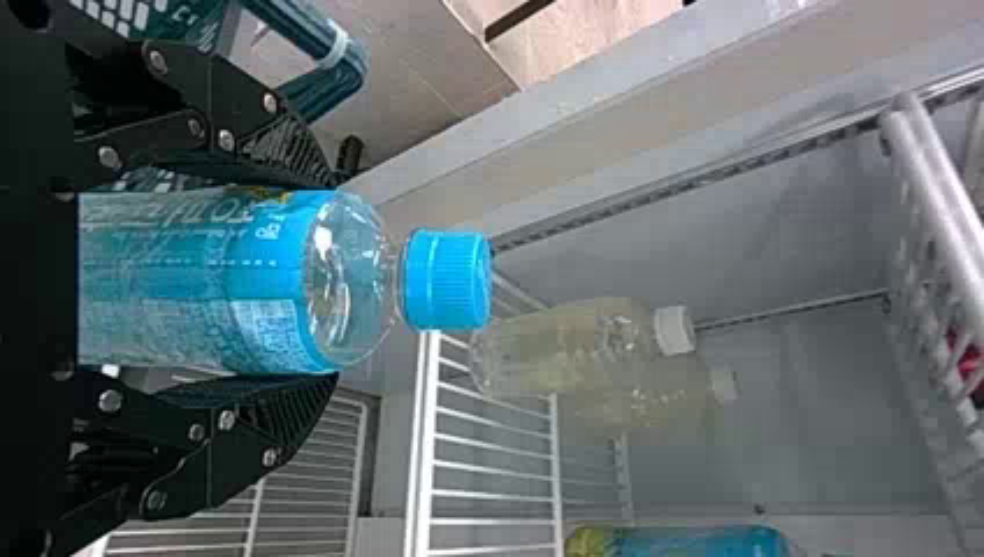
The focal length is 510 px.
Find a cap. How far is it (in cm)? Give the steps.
Pixel: (449, 256)
Opposite edges: (447, 230), (447, 328)
Span in pixels = 328 - 230 = 98 px
True span ≈ 3.2 cm
Distance from the camera = focal length × true span / span in pixels = 510 × 3.2 / 98 = 16.7 cm
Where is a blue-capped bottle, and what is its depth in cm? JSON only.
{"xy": [244, 279], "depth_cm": 14.0}
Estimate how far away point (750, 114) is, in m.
0.271
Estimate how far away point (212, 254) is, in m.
0.144
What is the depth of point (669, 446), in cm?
55.7
